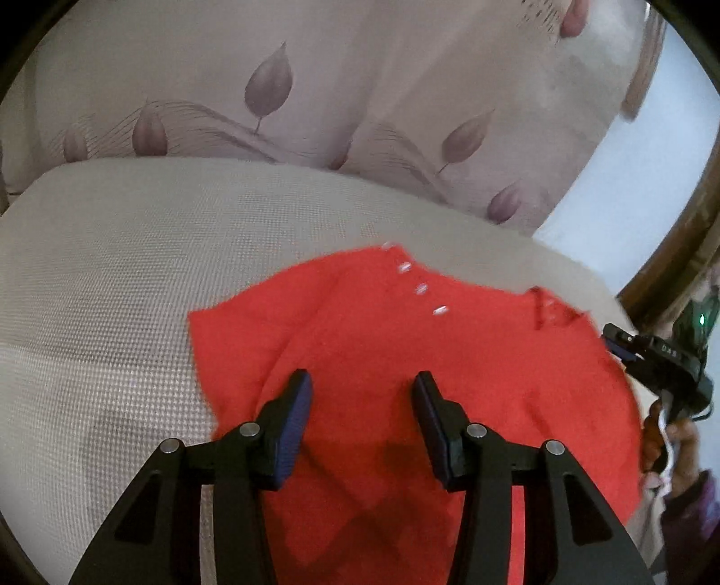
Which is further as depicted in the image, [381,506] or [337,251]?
[337,251]

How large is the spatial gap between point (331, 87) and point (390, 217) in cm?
16.6

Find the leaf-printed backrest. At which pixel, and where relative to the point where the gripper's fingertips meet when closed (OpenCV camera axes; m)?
(315, 90), offset (-0.050, -0.269, 0.104)

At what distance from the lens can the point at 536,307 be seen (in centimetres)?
25.3

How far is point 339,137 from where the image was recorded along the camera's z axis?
0.905ft

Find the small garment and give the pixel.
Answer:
(405, 360)

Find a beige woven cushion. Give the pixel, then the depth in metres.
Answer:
[135,270], 0.146 metres

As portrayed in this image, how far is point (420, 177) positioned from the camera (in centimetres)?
32.2

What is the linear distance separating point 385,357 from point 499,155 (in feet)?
1.041

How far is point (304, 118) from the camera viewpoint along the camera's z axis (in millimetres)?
260

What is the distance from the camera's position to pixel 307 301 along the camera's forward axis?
0.536ft

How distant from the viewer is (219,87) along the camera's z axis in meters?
0.203

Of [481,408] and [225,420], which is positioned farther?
[481,408]

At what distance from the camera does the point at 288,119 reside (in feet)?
0.850

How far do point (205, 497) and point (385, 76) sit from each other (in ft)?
1.188

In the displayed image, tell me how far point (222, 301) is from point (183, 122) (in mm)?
251

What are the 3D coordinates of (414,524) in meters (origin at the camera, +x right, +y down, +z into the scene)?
(0.024, 0.101, 0.096)

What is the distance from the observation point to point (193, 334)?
5.03 inches

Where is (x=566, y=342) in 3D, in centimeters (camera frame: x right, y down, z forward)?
(20.3, 3.8, 21.7)

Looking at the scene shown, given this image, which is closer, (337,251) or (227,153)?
(337,251)
